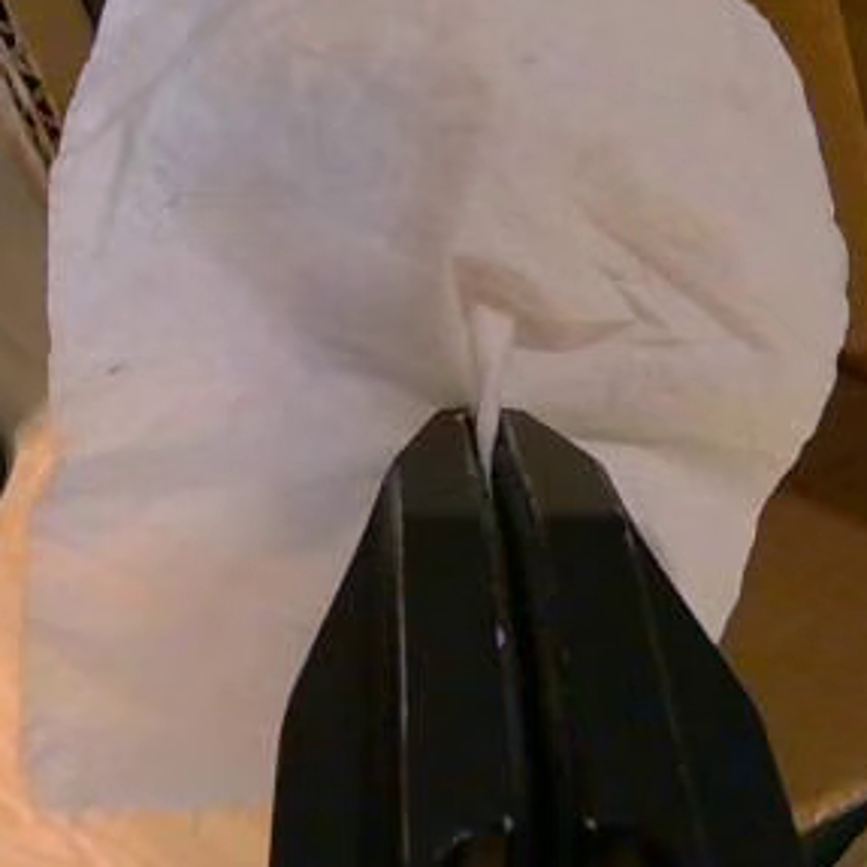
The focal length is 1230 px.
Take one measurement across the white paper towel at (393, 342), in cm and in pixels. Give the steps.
Real size: about 8.5 cm
Edges: (52, 342), (838, 342)
Size in the image = 838 - 52 = 786 px
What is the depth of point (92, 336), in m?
0.128
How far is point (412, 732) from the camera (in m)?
0.070
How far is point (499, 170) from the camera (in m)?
0.116
